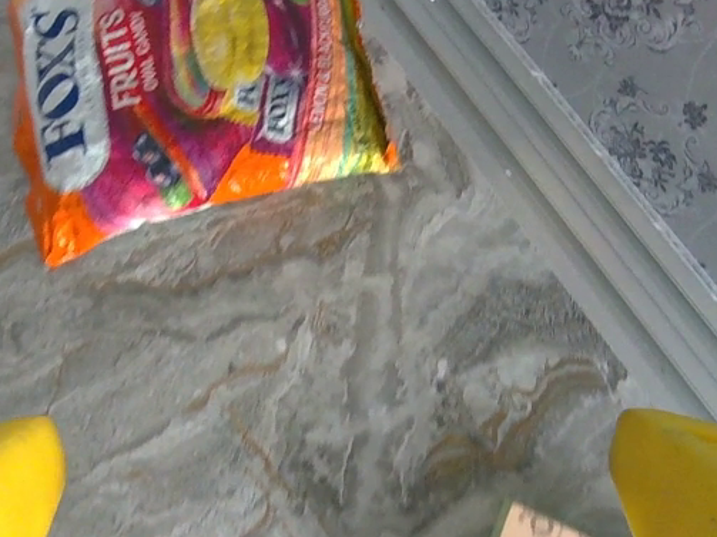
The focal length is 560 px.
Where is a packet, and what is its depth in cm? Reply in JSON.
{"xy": [195, 71], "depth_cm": 21.6}
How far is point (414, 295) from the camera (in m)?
0.22
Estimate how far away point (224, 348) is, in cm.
22.1
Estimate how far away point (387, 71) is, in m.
0.25
